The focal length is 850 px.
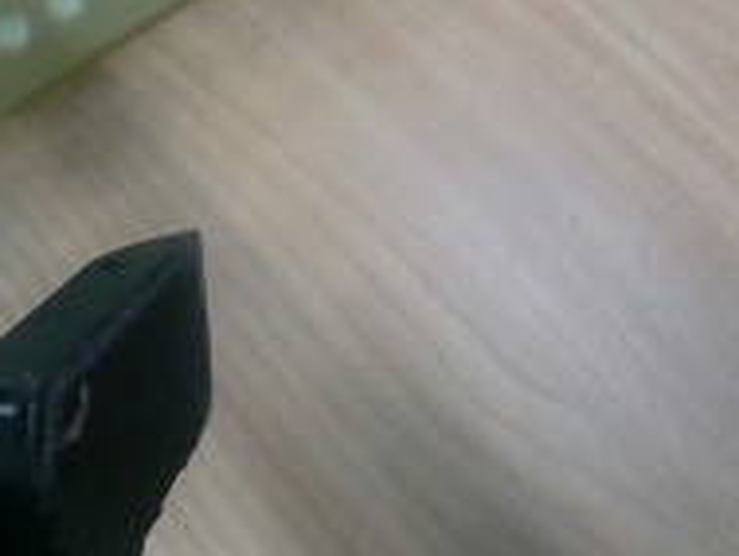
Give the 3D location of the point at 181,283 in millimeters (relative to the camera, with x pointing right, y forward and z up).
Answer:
(-19, 89, -1)

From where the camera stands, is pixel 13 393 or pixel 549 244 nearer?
pixel 13 393

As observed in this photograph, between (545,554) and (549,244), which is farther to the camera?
(549,244)

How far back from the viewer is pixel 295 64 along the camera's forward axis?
22.7 centimetres

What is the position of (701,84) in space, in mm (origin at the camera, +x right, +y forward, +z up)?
(84, 206, 49)

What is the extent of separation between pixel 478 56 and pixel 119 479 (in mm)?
170

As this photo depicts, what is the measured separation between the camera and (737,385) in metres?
0.167

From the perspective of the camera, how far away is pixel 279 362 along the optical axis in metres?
0.186

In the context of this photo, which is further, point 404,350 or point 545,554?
point 404,350

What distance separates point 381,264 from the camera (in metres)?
0.194

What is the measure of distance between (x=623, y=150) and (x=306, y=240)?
0.257 ft

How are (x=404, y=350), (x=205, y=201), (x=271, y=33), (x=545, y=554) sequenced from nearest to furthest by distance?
(x=545, y=554), (x=404, y=350), (x=205, y=201), (x=271, y=33)

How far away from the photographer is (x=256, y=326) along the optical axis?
0.191m

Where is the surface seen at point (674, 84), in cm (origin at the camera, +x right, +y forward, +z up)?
(7.7, 20.7, 4.9)

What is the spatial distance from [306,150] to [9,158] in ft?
0.250

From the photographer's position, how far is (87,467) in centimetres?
7.2

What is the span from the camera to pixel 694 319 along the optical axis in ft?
0.577

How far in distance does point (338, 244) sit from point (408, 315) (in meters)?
0.025

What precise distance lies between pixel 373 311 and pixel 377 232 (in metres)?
0.020

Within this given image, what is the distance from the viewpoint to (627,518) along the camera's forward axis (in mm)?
159

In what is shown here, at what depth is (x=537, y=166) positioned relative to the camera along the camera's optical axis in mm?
201

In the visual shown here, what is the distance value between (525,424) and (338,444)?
0.125 ft

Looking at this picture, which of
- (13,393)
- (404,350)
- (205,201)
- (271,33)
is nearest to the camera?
(13,393)
